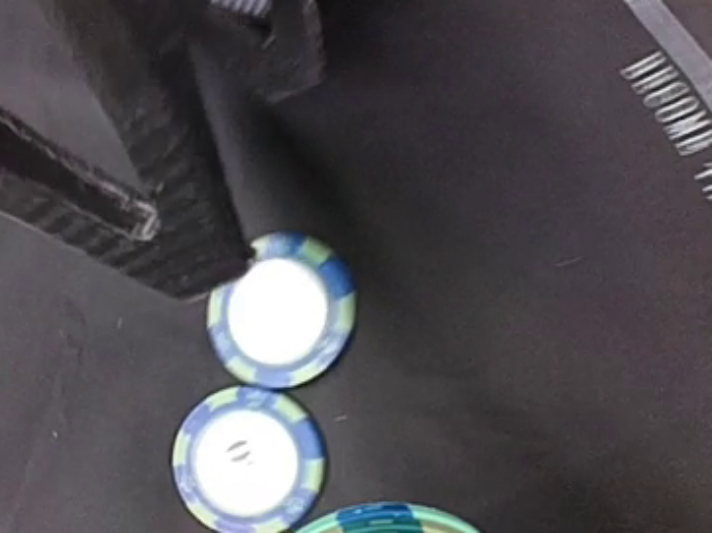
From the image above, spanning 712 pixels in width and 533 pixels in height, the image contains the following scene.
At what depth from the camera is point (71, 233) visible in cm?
9.7

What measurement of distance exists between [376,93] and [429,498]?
0.388 feet

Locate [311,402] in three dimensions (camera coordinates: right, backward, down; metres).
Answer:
(-0.012, -0.174, 0.036)

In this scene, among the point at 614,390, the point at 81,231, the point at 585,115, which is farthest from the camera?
the point at 585,115

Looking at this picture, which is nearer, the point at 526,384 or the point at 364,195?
the point at 526,384

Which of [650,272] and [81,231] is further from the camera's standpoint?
[650,272]

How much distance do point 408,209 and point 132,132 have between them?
0.370ft

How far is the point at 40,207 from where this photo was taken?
93 mm

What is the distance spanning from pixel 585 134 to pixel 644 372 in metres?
0.071

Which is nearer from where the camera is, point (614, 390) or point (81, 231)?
point (81, 231)

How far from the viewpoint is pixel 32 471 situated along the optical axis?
0.178 metres

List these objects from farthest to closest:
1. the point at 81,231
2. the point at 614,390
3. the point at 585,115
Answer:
the point at 585,115 → the point at 614,390 → the point at 81,231

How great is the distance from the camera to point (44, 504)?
0.573 ft

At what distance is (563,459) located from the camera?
0.524ft

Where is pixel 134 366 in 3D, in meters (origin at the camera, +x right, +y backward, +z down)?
(-0.063, -0.184, 0.029)

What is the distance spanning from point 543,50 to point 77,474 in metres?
0.190

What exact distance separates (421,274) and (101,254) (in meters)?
0.098

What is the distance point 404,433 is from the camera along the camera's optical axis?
0.168 metres

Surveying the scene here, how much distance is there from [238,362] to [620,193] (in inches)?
4.57

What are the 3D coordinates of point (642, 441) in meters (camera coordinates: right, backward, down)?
(0.073, -0.158, 0.045)

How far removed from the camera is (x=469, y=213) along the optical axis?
0.184 meters

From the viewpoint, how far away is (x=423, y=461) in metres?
0.165

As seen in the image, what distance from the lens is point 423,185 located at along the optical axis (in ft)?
0.617
